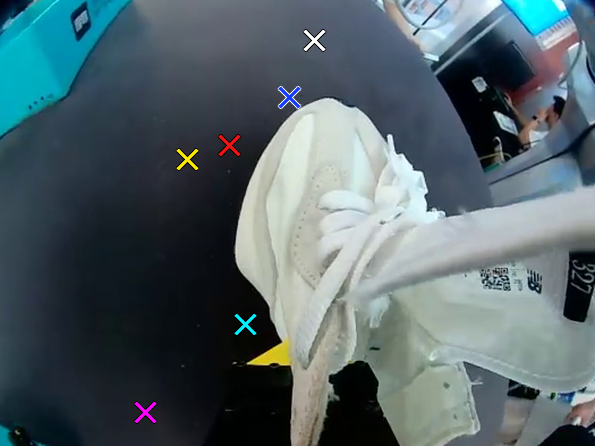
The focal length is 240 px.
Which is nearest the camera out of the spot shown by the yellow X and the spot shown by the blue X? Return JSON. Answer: {"answer": "spot shown by the yellow X"}
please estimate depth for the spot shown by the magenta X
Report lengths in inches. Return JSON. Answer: {"answer_in": 4.7}
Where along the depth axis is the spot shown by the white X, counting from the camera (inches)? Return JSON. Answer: {"answer_in": 11.5}
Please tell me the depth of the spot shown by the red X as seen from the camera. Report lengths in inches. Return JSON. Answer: {"answer_in": 8.1}
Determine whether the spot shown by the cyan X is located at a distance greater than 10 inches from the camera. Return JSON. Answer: {"answer": false}
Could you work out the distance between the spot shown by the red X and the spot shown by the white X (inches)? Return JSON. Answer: {"answer_in": 9.7}
